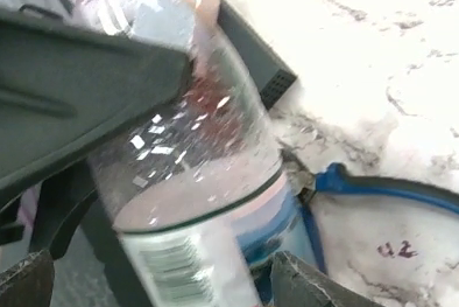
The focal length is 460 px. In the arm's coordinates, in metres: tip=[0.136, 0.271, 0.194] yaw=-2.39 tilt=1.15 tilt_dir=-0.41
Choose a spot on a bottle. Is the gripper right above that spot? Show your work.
Bottle: at (199, 201)
Spot straight below the gripper: (162, 261)
Error right in the picture ~ 0.017 m
Error up in the picture ~ 0.018 m
Picture right, in the arm's axes = (cos(yaw), sin(yaw)) = (cos(-2.39), sin(-2.39)) = (-0.731, -0.683)
Picture up, in the arm's axes = (-sin(yaw), cos(yaw)) = (0.683, -0.731)
Move = error right * picture right + error up * picture up = 0.017 * (-0.731, -0.683) + 0.018 * (0.683, -0.731) = (0.000, -0.025) m
Goal = tip + move = (0.136, 0.271) + (0.000, -0.025) = (0.136, 0.246) m
Distance to move = sqrt(0.000**2 + (-0.025)**2) = 0.025 m
Lined up (within 0.02 m)? 0.025 >= 0.02, so no
